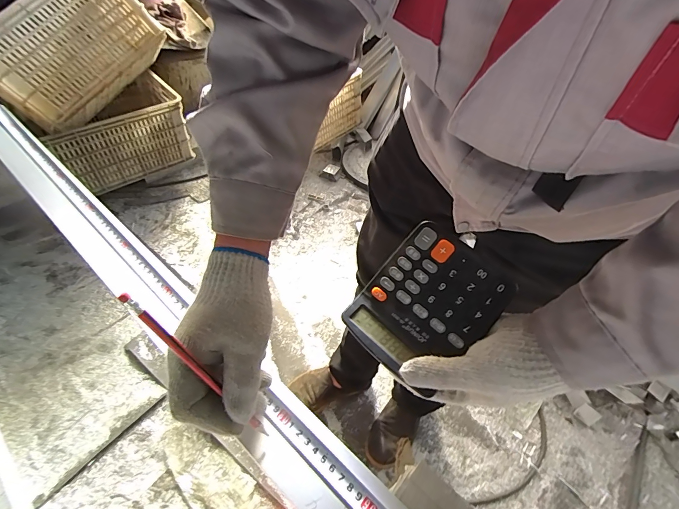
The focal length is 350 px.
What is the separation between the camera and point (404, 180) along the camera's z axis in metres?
0.534

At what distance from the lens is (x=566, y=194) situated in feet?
1.033

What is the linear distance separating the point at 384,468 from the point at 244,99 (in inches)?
34.76

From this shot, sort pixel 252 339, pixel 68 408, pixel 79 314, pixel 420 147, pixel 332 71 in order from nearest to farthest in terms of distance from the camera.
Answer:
1. pixel 252 339
2. pixel 332 71
3. pixel 420 147
4. pixel 68 408
5. pixel 79 314

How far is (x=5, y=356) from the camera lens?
0.993m

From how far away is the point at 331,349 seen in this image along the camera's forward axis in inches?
42.26

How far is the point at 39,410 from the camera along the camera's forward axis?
0.900m

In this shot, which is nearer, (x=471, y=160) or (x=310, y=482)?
(x=310, y=482)

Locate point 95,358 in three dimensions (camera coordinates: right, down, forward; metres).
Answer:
(-0.708, 0.301, 1.005)

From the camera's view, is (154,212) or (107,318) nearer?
(107,318)

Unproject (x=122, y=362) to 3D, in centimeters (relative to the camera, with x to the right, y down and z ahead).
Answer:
(-62.7, 31.1, 99.9)

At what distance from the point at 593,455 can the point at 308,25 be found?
3.987 feet

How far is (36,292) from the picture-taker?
1.142 metres

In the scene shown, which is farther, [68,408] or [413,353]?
[68,408]

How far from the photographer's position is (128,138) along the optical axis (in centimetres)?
130.1

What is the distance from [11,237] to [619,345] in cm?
180.6

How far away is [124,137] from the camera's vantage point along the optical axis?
1292mm

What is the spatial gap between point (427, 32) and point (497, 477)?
3.390 feet

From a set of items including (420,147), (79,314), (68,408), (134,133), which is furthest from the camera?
(134,133)

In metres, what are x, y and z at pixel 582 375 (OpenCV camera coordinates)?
(0.188, 0.093, 0.267)

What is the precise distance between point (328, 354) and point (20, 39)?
134.1 centimetres

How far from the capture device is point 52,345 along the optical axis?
1.018 meters

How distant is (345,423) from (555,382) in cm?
76.1
